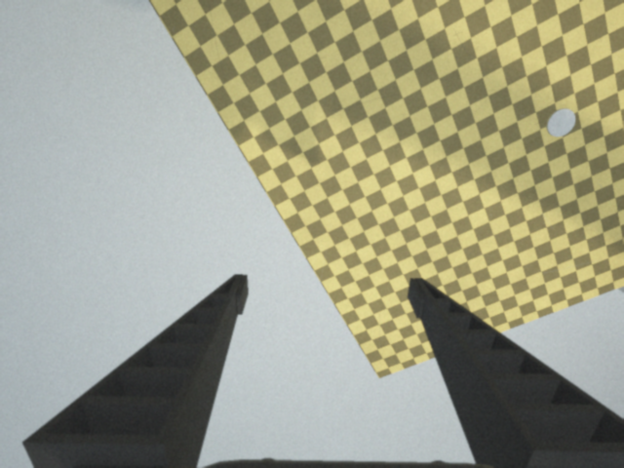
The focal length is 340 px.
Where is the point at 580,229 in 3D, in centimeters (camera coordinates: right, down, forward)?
(21.8, -0.4, 27.6)

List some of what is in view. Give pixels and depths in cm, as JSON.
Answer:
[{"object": "coin", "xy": [561, 122], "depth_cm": 24.1}]

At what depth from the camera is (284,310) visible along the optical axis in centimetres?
112.0

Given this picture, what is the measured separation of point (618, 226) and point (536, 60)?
155 mm

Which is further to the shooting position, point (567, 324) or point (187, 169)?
point (567, 324)

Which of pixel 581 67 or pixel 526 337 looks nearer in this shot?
pixel 581 67

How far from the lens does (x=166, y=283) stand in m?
1.079

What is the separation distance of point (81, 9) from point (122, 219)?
520mm

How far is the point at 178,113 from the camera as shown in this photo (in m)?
0.874

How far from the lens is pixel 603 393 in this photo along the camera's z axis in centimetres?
126.7

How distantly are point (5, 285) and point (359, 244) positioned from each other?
1.303m

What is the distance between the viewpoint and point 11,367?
4.013 feet

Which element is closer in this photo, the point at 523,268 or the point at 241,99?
the point at 241,99

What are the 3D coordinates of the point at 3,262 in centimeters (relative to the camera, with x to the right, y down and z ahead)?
(-95.3, 8.9, 105.1)

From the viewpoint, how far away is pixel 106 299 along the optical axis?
1.105 m

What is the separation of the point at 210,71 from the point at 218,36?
2.2 cm

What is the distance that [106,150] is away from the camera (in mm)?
912

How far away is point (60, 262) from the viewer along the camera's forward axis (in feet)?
3.447
